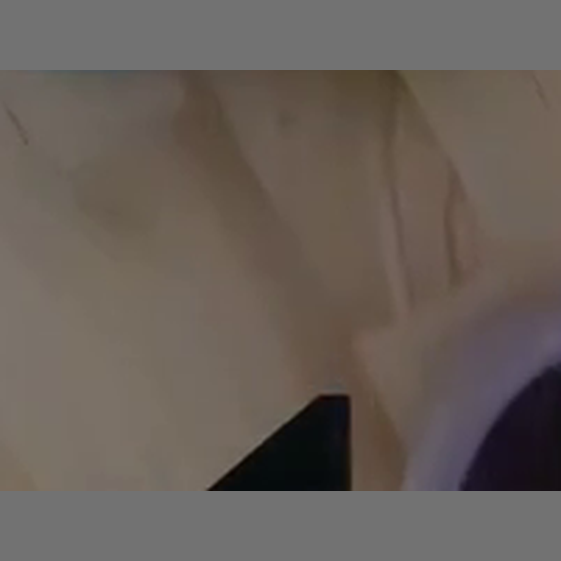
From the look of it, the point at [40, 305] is 10.0 in from the camera.
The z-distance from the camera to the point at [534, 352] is 5.0 in.
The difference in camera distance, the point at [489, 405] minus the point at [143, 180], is -4.8 in.
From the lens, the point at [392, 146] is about 9.4 in away.
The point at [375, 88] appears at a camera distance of 9.4 in.
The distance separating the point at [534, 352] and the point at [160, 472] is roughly 5.6 in.
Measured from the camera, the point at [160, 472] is 9.7 in away.
